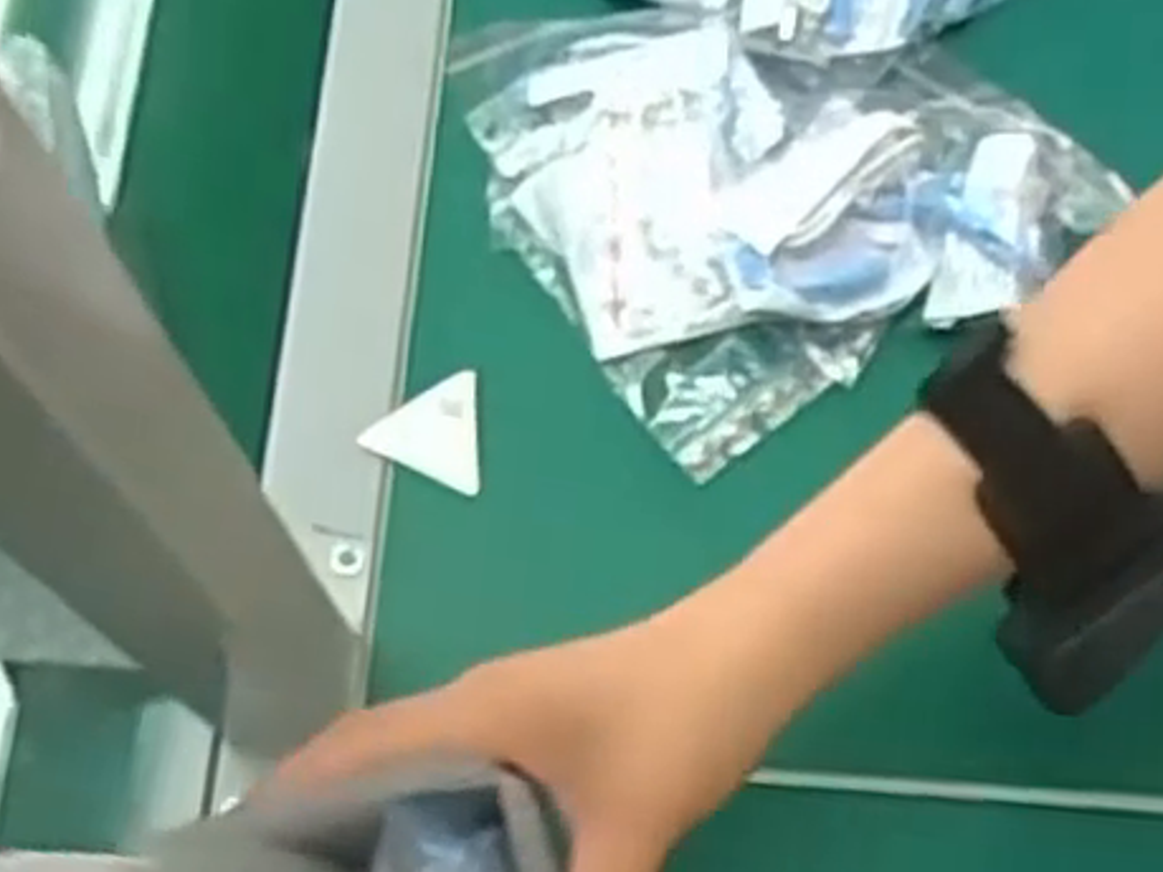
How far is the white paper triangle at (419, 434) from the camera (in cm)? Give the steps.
Edge pixels: (461, 370), (462, 498)
Real span: about 4.2 cm
Apparent span = sqrt((462 - 461)^2 + (498 - 370)^2) = 128 px
Focal length: about 1680 px
Depth = focal length * real span / apparent span = 1680 * 4.2 / 128 = 55.1 cm
